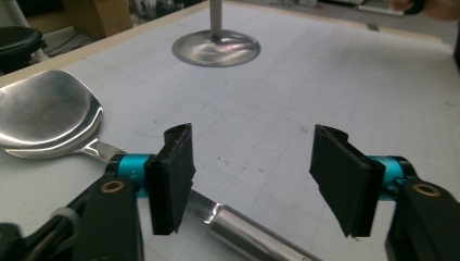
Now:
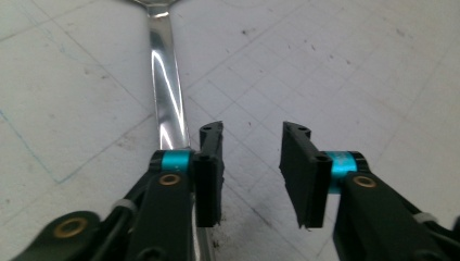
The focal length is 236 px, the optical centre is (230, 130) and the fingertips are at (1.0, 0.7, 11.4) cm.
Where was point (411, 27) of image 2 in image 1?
[312, 123]
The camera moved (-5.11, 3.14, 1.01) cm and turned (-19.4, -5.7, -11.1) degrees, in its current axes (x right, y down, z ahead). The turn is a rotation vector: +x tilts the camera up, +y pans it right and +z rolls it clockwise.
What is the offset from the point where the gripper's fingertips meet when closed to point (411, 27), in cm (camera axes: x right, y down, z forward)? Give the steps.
Same point in image 1: (312, 123)
Lens distortion: small
Corrected for the turn = (312, 123) rotated by (19.4, 5.7, 11.1) degrees = (353, 58)
Disparity in x = 353 - 411 = -58 px
Pixels from centre = 353 - 230 = 123 px
Depth = (focal length * move right - pixels from centre * move ahead) / disparity = (236 * (-5.11) - 123 * 1.01) / (-58) = (-1205.96 - 124.23) / (-58) = -1330.19 / (-58) = 22.9 cm
Right of the camera: about 17.8 cm
Down from the camera: about -10.1 cm
Offset = (right, down, depth) - fingertips = (17.8, -10.1, 22.9) - (1.0, 0.7, 11.4) = (16.8, -10.8, 11.5) cm
Between the fingers? no
